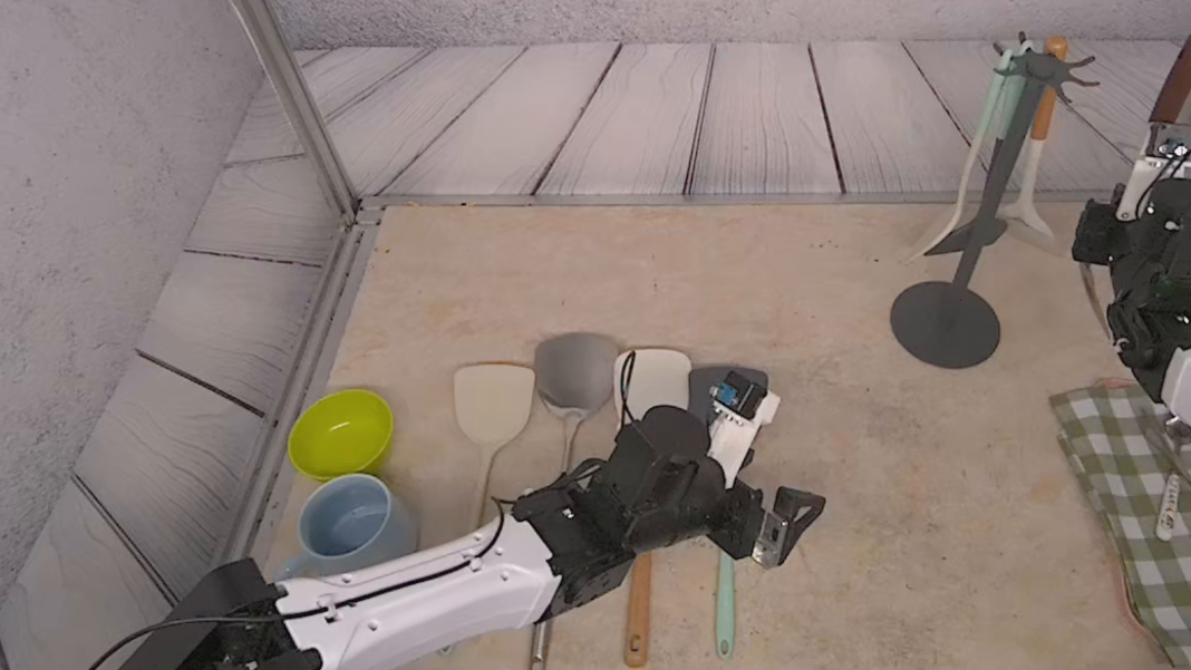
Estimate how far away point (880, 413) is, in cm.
101.0
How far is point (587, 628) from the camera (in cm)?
84.7
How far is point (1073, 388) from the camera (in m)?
1.02
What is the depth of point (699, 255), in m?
1.18
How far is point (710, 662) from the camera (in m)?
0.83
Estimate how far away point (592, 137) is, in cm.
119.0
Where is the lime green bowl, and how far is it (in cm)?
(341, 431), 97.8 cm
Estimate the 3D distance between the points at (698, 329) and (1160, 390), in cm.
57.3
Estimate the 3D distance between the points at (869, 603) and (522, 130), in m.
0.75
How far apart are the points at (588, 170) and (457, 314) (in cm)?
28.5
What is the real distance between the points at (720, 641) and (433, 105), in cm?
77.5
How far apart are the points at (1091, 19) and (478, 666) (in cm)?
102.1
